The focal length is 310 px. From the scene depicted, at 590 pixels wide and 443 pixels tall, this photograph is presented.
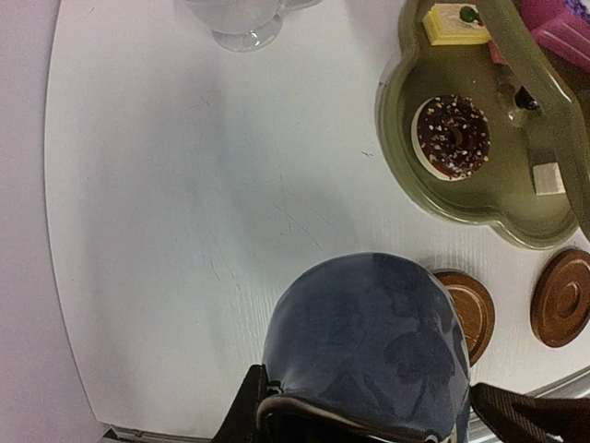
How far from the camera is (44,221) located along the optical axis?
264 millimetres

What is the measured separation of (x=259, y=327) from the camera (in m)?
0.257

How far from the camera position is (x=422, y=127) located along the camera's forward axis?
213 millimetres

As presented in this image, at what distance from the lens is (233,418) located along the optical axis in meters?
0.063

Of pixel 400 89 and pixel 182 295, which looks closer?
pixel 400 89

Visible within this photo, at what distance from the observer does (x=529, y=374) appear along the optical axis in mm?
249

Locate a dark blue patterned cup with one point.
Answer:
[369, 342]

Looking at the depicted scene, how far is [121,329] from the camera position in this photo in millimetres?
266

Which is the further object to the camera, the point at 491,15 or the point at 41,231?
the point at 41,231

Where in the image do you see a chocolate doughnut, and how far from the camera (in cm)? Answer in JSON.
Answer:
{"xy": [451, 137], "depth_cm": 20.7}

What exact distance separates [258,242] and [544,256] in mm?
283

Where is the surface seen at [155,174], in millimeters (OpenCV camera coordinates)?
(-113, -36, 256)

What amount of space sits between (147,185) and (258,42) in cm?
15.6

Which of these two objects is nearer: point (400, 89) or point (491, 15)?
point (491, 15)

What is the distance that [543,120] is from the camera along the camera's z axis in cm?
22.9

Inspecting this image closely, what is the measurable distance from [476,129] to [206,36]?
9.50 inches

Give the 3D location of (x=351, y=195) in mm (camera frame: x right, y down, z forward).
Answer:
(52, -17, 248)

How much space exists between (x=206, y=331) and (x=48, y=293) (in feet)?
0.586

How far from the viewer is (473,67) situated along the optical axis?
23.1 centimetres
